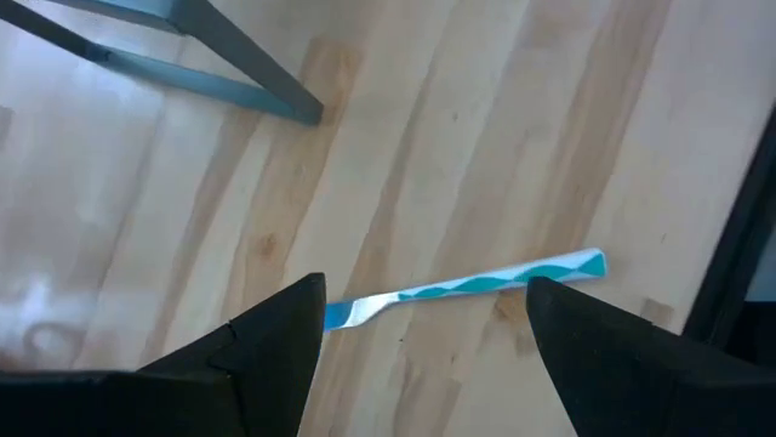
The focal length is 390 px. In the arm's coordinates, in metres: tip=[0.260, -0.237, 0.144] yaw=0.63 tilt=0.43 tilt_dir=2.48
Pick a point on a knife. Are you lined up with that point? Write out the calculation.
Knife: at (467, 288)
Going straight down, the gripper lands at: (437, 267)
Offset right in the picture ≈ 0.017 m
Offset up in the picture ≈ -0.012 m
Picture right, in the arm's axes = (cos(yaw), sin(yaw)) = (cos(0.63), sin(0.63)) = (0.808, 0.589)
Picture up, in the arm's axes = (-sin(yaw), cos(yaw)) = (-0.589, 0.808)
Move = offset right × picture right + offset up × picture up = 0.017 × (0.808, 0.589) + (-0.012) × (-0.589, 0.808) = (0.021, 0.000) m
Goal = tip + move = (0.260, -0.237) + (0.021, 0.000) = (0.281, -0.237) m
Length of the move = √(0.021² + 0.000²) = 0.021 m
Lined up (within 0.02 m)? 0.021 ≥ 0.02, so no
